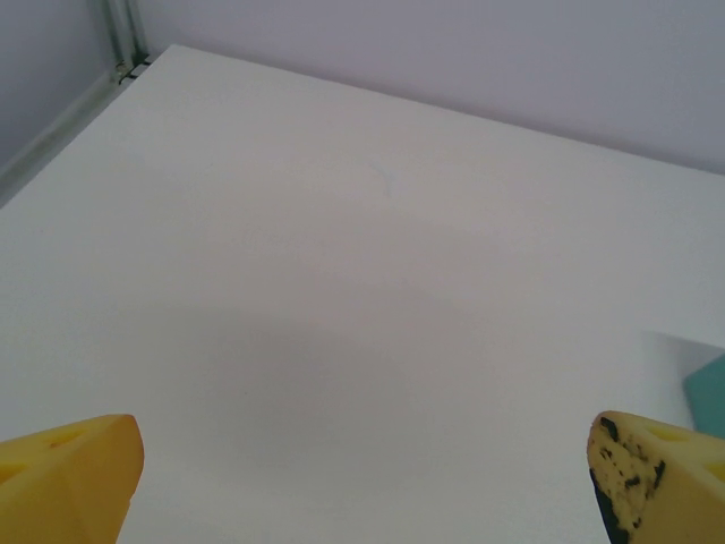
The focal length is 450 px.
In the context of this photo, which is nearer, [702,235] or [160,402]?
[160,402]

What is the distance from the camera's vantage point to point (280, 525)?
0.703ft

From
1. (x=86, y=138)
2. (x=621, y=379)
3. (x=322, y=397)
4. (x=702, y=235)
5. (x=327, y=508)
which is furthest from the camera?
(x=702, y=235)

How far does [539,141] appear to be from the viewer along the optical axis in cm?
45.8

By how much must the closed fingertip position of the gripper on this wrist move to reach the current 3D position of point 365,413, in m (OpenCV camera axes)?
(0.002, 0.046, 0.162)

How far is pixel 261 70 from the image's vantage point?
46.4cm

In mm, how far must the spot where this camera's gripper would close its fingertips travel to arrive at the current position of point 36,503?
57

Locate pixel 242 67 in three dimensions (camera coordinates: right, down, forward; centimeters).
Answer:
(-12.1, -21.4, 46.2)

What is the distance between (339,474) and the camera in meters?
0.23

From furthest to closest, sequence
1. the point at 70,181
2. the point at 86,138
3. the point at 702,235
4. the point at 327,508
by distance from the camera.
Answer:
the point at 702,235 → the point at 86,138 → the point at 70,181 → the point at 327,508

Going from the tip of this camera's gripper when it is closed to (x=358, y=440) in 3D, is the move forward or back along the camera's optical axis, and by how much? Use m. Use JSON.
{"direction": "forward", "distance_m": 0.152}

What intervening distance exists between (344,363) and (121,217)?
0.633 ft

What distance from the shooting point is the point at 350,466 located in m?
0.24

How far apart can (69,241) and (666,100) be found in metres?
0.53

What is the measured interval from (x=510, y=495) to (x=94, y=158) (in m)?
0.38

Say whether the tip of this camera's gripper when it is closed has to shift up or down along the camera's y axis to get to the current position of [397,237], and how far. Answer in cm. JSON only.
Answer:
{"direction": "up", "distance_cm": 6.1}

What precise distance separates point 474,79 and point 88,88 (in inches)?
15.31

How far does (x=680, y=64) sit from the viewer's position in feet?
1.30

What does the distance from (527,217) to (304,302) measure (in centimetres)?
21.1

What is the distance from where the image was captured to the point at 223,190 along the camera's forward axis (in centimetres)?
34.8

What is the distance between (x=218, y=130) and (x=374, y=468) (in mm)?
308

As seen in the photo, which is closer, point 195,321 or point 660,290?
point 195,321

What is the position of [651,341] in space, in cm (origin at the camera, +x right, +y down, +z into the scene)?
(21.1, 5.0, 31.6)

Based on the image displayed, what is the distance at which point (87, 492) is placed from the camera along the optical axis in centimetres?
7.9

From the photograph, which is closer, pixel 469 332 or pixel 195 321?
pixel 195 321

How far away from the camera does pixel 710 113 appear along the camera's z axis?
1.388 ft

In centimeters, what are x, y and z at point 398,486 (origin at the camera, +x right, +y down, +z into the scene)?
(2.1, 11.3, 23.3)
